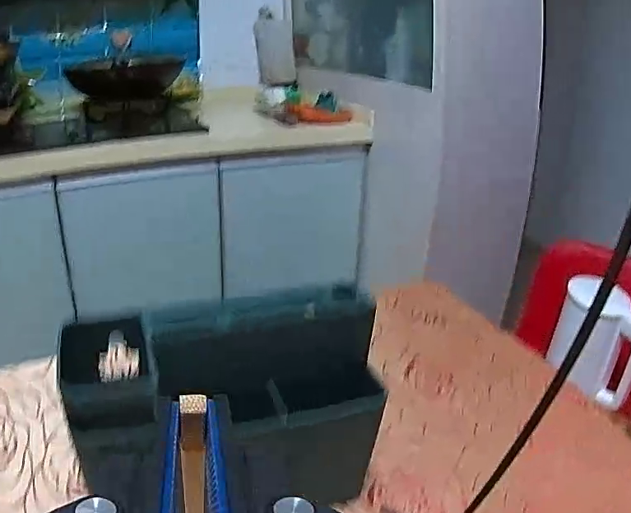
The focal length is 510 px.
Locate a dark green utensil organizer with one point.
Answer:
[269, 377]

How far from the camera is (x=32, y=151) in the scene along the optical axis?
0.968m

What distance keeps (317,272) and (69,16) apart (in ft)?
3.464

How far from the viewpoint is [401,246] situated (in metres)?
1.201

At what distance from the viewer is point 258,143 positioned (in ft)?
3.719

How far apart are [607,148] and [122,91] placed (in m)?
2.006

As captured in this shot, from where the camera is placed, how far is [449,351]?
588mm

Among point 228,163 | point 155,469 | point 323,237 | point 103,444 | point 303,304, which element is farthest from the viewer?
point 323,237

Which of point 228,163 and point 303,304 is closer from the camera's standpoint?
point 303,304

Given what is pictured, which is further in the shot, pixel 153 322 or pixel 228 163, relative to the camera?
pixel 228 163

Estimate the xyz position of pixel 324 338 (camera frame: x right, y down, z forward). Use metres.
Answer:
(0.007, 0.055, 0.344)

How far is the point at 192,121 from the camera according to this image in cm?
123.6

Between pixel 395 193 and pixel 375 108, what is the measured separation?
21.6 cm

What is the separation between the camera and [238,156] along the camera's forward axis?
1.127m

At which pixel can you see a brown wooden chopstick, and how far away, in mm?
[191, 475], 120 mm

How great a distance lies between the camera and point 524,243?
2.564m

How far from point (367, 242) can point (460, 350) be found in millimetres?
771

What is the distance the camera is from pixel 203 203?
1133 millimetres

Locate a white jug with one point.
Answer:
[598, 339]

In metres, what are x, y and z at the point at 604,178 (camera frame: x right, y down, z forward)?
(1.353, -0.364, 2.044)
